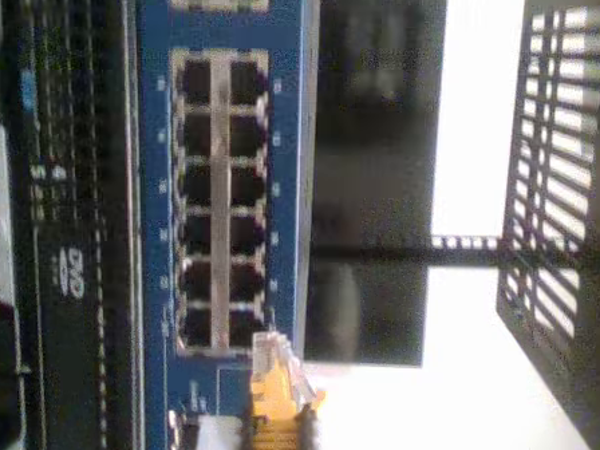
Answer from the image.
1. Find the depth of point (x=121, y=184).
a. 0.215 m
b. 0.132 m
a. 0.215 m
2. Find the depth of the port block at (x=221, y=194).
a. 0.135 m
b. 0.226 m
b. 0.226 m
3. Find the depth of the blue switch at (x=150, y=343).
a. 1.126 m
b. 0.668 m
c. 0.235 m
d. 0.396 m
c. 0.235 m
